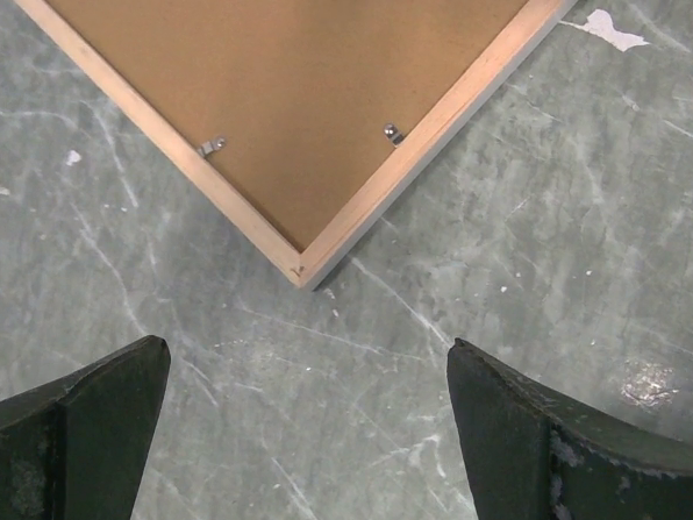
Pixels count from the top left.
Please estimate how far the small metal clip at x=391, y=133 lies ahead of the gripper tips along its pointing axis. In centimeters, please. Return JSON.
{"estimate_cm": 17.2}
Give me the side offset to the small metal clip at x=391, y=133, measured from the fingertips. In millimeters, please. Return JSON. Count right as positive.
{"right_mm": 42}
